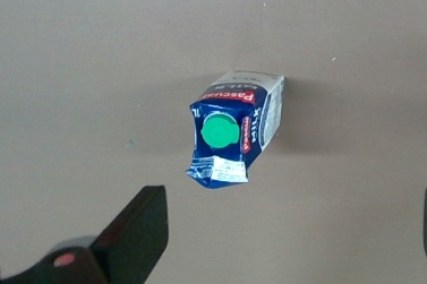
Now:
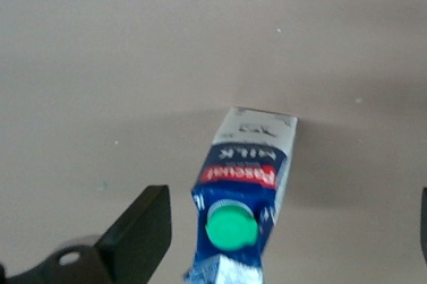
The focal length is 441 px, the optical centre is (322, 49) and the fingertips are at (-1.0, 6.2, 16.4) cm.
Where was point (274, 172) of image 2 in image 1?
[254, 96]
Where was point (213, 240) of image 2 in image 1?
[206, 140]
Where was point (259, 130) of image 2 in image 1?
[248, 78]
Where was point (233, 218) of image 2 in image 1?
[221, 123]
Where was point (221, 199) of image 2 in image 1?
[213, 111]
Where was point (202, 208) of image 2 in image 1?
[198, 116]
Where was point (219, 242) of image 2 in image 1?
[211, 142]
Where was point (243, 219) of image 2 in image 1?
[228, 123]
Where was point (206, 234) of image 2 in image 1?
[201, 136]
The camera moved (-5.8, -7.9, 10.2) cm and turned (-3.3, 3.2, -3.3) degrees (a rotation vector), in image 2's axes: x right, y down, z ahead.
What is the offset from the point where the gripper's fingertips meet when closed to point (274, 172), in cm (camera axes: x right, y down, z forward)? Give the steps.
Same point in image 1: (254, 96)
Lens distortion: small
Corrected for the turn = (254, 96) rotated by (3.3, -3.2, 3.3) degrees = (227, 66)
Disparity in y = 66 - 172 = -106 px
Pixels from centre = 66 - 49 = 17 px
Depth = (focal length * move down - pixels from centre * move ahead) / disparity = (441 * (-7.9) - 17 * 10.2) / (-106) = (-3483.9 - 173.4) / (-106) = -3657.3 / (-106) = 34.5 cm
Right of the camera = (x - centre x) * depth / focal length = (274 - 322) * 34.5 / 441 = -3.8 cm
Down from the camera = (y - centre y) * depth / focal length = (172 - 49) * 34.5 / 441 = 9.6 cm
From the fingertips = (right, down, depth) - fingertips = (-3.8, 9.6, 34.5) - (-1.0, 6.2, 16.4) = (-2.8, 3.4, 18.1) cm
Would the fingertips close on that exact spot? no
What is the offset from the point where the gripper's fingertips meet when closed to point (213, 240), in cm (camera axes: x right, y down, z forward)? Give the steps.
Same point in image 1: (206, 140)
Lens distortion: small
Corrected for the turn = (206, 140) rotated by (3.3, -3.2, 3.3) degrees = (176, 108)
Disparity in y = 108 - 240 = -132 px
Pixels from centre = 108 - 49 = 59 px
Depth = (focal length * move down - pixels from centre * move ahead) / disparity = (441 * (-7.9) - 59 * 10.2) / (-132) = (-3483.9 - 601.8) / (-132) = -4085.7 / (-132) = 31.0 cm
Right of the camera ~ -7.7 cm
Down from the camera ~ 13.6 cm
From the fingertips = (right, down, depth) - fingertips = (-7.7, 13.6, 31.0) - (-1.0, 6.2, 16.4) = (-6.7, 7.4, 14.6) cm
Would the fingertips close on that exact spot? no
